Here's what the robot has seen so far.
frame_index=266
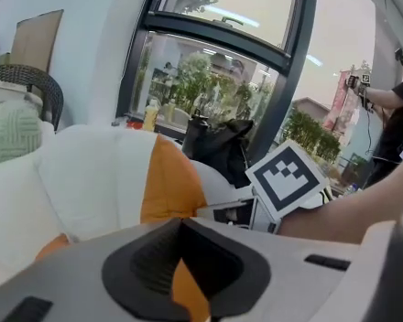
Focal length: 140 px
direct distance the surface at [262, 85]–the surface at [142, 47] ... 0.793m
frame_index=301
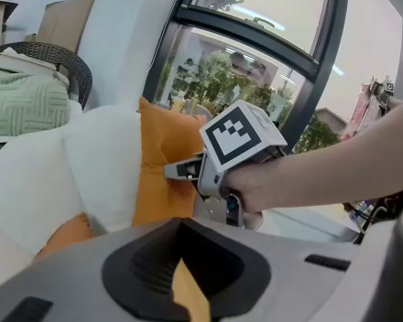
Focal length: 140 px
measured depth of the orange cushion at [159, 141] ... 0.251m
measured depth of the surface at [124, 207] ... 0.343m
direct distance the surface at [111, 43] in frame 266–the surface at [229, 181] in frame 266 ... 0.803m
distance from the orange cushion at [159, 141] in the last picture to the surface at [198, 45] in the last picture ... 0.830m
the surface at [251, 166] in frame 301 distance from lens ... 0.167m
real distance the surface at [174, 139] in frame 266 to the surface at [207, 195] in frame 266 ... 0.492m
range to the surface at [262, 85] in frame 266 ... 0.785m
